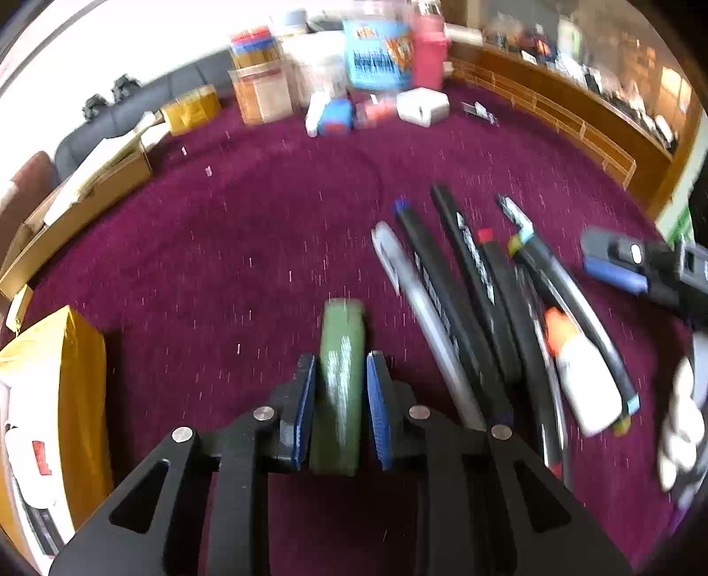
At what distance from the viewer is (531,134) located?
0.252 meters

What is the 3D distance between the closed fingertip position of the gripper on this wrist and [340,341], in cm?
1.7

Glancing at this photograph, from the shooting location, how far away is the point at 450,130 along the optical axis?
0.262 metres

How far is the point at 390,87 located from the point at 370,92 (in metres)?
0.030

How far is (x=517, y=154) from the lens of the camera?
9.24 inches

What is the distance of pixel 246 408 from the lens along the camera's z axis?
116mm

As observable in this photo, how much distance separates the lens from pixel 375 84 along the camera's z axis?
0.970ft

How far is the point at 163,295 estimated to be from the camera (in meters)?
0.157

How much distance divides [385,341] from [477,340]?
4.5 centimetres

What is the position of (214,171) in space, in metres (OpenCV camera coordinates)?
(-0.129, -0.123, 0.239)

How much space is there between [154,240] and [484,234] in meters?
0.250

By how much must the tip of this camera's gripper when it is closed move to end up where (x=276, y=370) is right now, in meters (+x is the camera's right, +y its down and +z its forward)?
(-0.031, 0.004, -0.004)

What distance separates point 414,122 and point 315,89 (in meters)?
0.144

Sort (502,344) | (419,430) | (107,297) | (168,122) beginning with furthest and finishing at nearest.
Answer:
(168,122), (107,297), (502,344), (419,430)

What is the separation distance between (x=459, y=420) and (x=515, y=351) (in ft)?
0.137

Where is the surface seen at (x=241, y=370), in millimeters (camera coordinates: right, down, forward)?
(-50, 40, 127)

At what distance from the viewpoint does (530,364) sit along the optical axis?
0.339ft

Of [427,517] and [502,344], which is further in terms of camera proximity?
[502,344]

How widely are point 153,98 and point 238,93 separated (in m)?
1.118

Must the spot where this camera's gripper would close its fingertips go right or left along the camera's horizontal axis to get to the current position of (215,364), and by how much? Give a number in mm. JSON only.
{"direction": "left", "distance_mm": 66}

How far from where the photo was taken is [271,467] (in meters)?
0.062

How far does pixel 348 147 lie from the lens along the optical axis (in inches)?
9.48

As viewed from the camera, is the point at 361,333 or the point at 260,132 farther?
the point at 260,132

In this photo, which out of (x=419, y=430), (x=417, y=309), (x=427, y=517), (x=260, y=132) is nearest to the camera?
(x=427, y=517)

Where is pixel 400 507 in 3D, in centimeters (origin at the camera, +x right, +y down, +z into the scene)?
(2.5, 9.2, 8.7)

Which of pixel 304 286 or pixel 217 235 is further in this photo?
pixel 217 235

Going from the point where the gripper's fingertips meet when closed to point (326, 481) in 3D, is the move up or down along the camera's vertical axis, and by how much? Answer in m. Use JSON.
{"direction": "down", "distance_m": 0.046}
